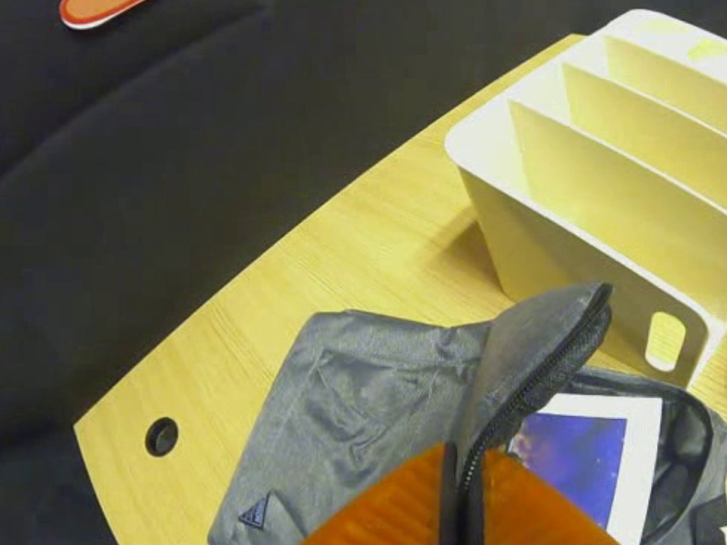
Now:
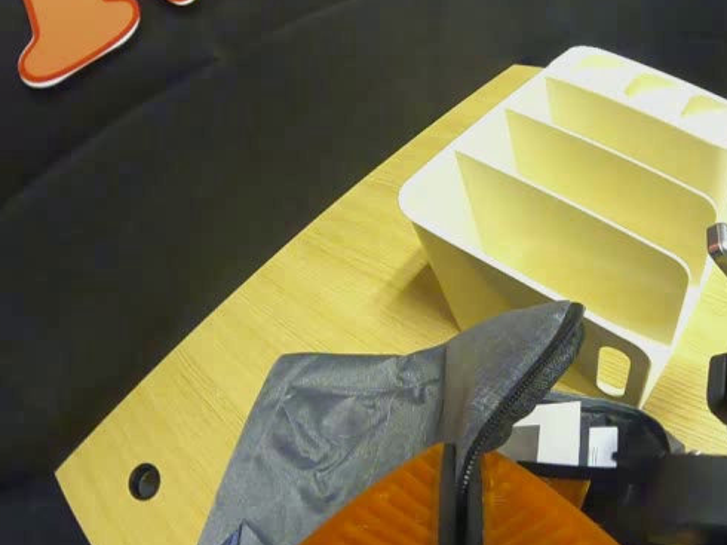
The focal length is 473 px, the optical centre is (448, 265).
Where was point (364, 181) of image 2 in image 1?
[413, 140]
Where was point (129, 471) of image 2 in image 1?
[148, 425]
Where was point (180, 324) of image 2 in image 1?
[215, 277]
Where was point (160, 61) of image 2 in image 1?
[206, 6]
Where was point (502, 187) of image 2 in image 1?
[558, 139]
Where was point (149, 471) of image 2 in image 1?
[168, 426]
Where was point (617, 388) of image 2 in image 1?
[668, 362]
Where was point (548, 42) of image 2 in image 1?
[605, 12]
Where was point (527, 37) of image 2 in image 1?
[584, 6]
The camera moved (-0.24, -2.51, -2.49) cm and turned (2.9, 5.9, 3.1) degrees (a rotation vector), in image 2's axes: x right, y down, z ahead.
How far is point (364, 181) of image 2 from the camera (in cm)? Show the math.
Match in image 1: (413, 140)
Lens distortion: too large to triangulate
Depth: about 71.7 cm
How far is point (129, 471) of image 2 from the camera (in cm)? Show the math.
Match in image 1: (148, 425)
Lens distortion: too large to triangulate
Depth: about 44.1 cm
